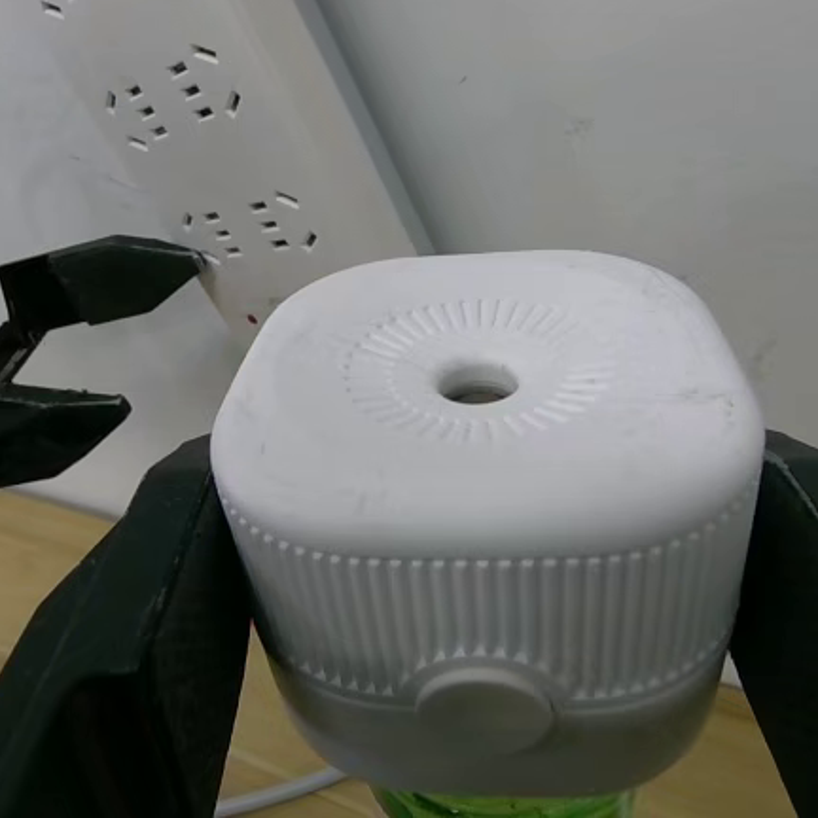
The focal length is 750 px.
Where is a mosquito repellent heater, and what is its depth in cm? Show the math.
Pixel: (485, 462)
Endpoints: (231, 524), (750, 524)
Size in the image = 750 - 231 = 519 px
Actual size ≈ 5.0 cm
Distance = focal length · actual size / size in the image = 750 · 5.0 / 519 = 7.2 cm
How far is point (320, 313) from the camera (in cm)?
9.6
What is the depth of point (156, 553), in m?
0.068
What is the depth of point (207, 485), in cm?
7.8
